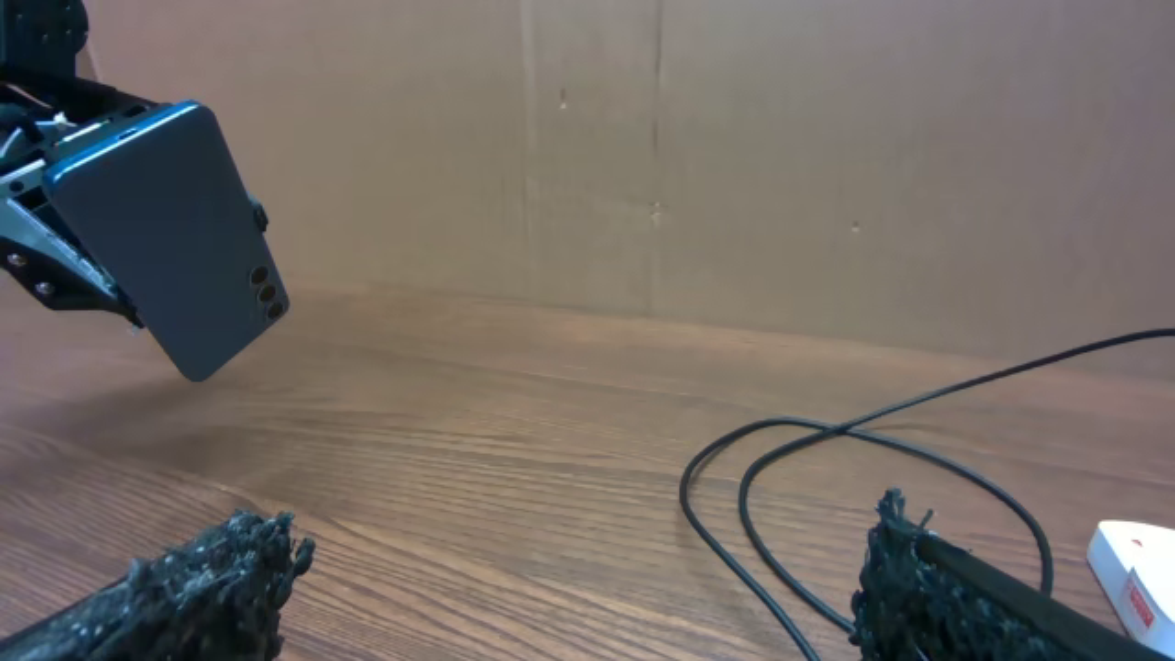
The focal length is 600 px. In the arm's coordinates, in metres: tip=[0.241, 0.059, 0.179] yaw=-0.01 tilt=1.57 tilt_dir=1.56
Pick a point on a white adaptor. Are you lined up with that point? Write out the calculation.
White adaptor: pixel (1131, 548)
Going straight down, the gripper lands: below the image
Error right in the image ≈ 0.280 m
Error up in the image ≈ 0.162 m
Image right, in the arm's axes = (cos(yaw), sin(yaw)) = (cos(-0.01), sin(-0.01)) = (1.000, -0.010)
Image up, in the arm's axes = (-sin(yaw), cos(yaw)) = (0.010, 1.000)
Move = error right * image right + error up * image up = 0.280 * (1.000, -0.010) + 0.162 * (0.010, 1.000) = (0.282, 0.159) m
Goal = tip + move = (0.241, 0.059) + (0.282, 0.159) = (0.523, 0.218) m
Length of the move = sqrt(0.282^2 + 0.159^2) = 0.324 m
Lined up (within 0.02 m)? 0.324 >= 0.02, so no
